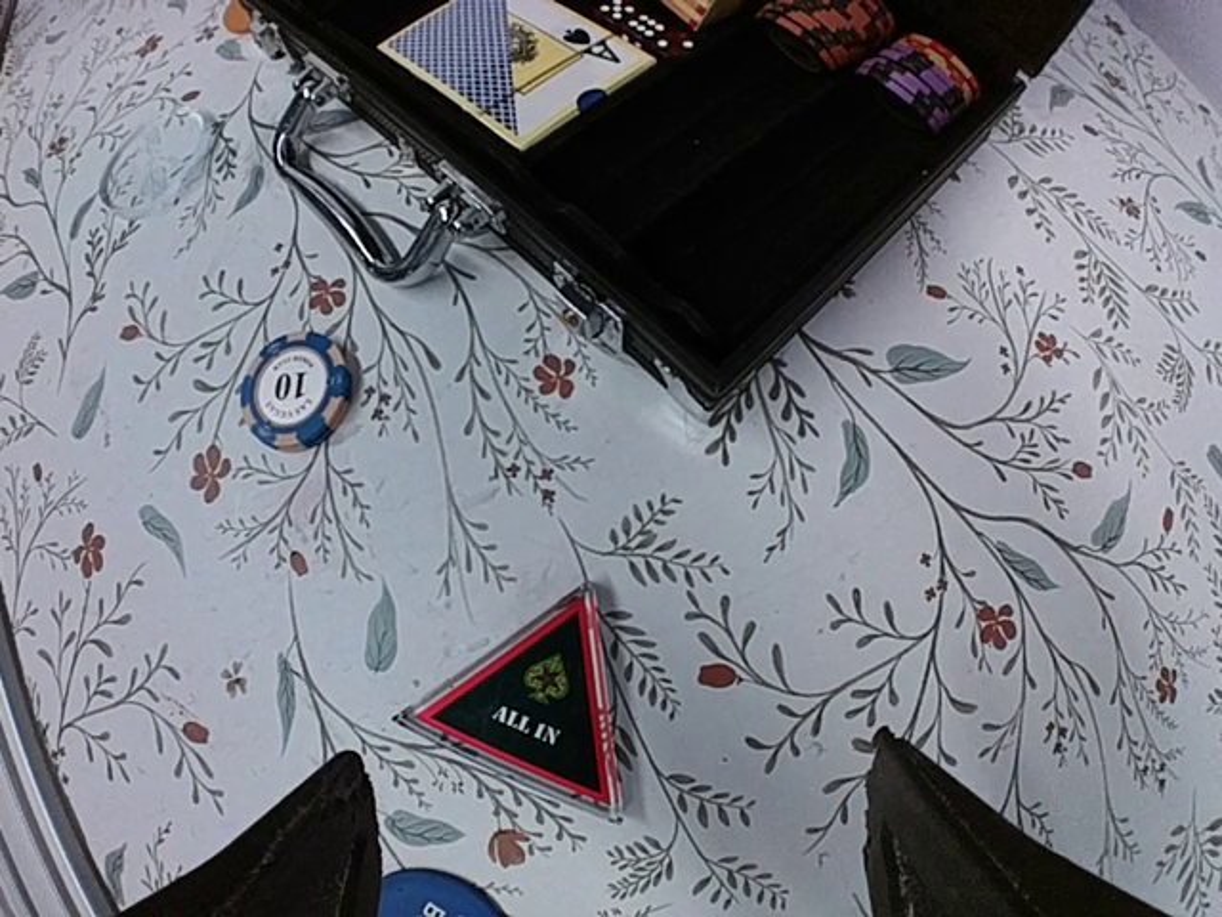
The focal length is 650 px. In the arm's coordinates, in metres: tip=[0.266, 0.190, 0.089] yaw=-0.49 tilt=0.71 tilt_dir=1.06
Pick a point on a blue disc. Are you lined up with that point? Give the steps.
Blue disc: at (413, 893)
Where the gripper would land if it went straight down: (618, 718)
Offset right in the picture ≈ -0.062 m
Offset up in the picture ≈ -0.057 m
Picture right, in the arm's axes = (cos(yaw), sin(yaw)) = (cos(-0.49), sin(-0.49)) = (0.882, -0.471)
Picture up, in the arm's axes = (-sin(yaw), cos(yaw)) = (0.471, 0.882)
Move = offset right · picture right + offset up · picture up = -0.062 · (0.882, -0.471) + (-0.057) · (0.471, 0.882) = (-0.082, -0.021) m
Goal = tip + move = (0.266, 0.190) + (-0.082, -0.021) = (0.184, 0.169) m
Length of the move = √((-0.082)² + (-0.021)²) = 0.085 m
Lined up (within 0.02 m)? 0.085 ≥ 0.02, so no
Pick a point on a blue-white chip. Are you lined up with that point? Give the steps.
Blue-white chip: at (298, 381)
Where the gripper would land if it went straight down: (618, 718)
Offset right in the picture ≈ -0.100 m
Offset up in the picture ≈ 0.102 m
Picture right, in the arm's axes = (cos(yaw), sin(yaw)) = (cos(-0.49), sin(-0.49)) = (0.882, -0.471)
Picture up, in the arm's axes = (-sin(yaw), cos(yaw)) = (0.471, 0.882)
Move = offset right · picture right + offset up · picture up = -0.100 · (0.882, -0.471) + 0.102 · (0.471, 0.882) = (-0.040, 0.137) m
Goal = tip + move = (0.266, 0.190) + (-0.040, 0.137) = (0.226, 0.327) m
Length of the move = √((-0.040)² + 0.137²) = 0.143 m
Lined up (within 0.02 m)? 0.143 ≥ 0.02, so no
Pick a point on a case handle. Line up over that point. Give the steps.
Case handle: at (451, 220)
Where the gripper would land if it went straight down: (618, 718)
Offset right in the picture ≈ -0.047 m
Offset up in the picture ≈ 0.146 m
Picture right, in the arm's axes = (cos(yaw), sin(yaw)) = (cos(-0.49), sin(-0.49)) = (0.882, -0.471)
Picture up, in the arm's axes = (-sin(yaw), cos(yaw)) = (0.471, 0.882)
Move = offset right · picture right + offset up · picture up = -0.047 · (0.882, -0.471) + 0.146 · (0.471, 0.882) = (0.027, 0.151) m
Goal = tip + move = (0.266, 0.190) + (0.027, 0.151) = (0.293, 0.341) m
Length of the move = √(0.027² + 0.151²) = 0.153 m
Already lined up (within 0.02 m)? 0.153 ≥ 0.02, so no
